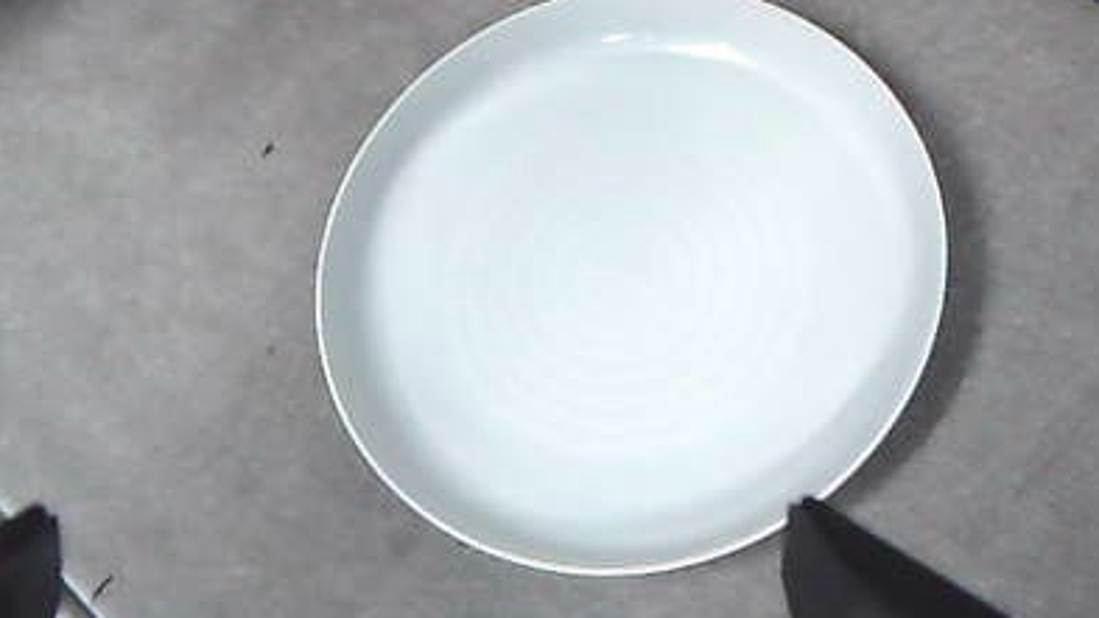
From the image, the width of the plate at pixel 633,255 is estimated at 18 centimetres.
